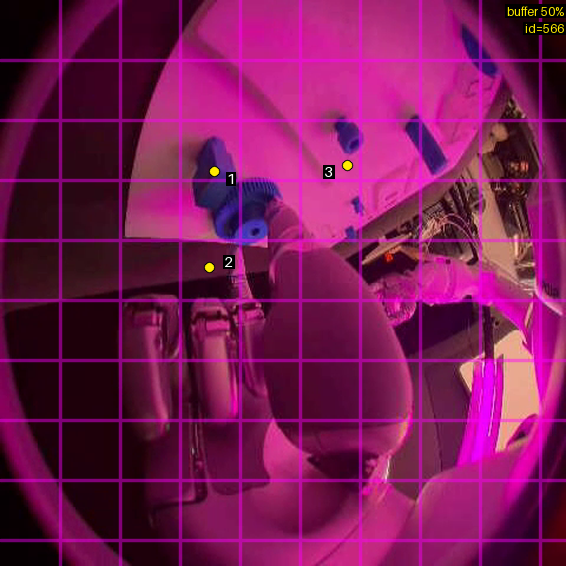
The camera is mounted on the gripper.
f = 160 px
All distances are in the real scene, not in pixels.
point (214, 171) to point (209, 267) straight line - 17 centimeters
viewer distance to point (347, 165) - 11 centimeters
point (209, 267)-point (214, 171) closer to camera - point (214, 171)
